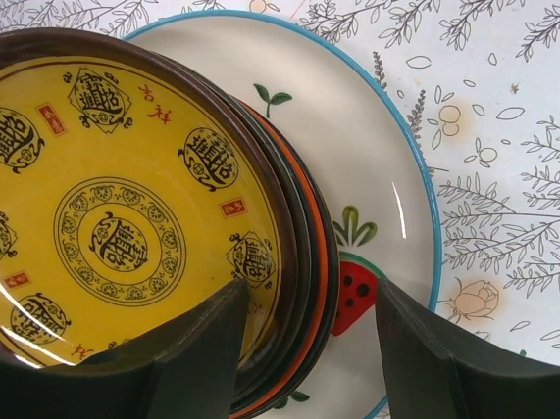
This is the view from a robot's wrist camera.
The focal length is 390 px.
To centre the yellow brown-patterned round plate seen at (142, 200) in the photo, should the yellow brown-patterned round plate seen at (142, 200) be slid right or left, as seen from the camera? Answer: right
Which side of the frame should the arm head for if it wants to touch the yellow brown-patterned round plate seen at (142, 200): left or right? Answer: left
